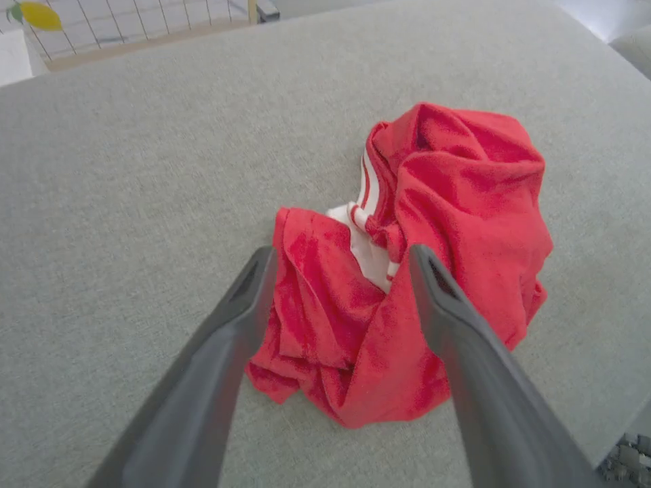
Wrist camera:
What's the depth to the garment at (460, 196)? 18.2 cm
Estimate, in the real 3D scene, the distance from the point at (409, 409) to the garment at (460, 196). 12.3 cm
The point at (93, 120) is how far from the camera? 25.0 cm
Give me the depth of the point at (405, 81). 31.9 cm
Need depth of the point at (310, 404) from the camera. 19.1 cm
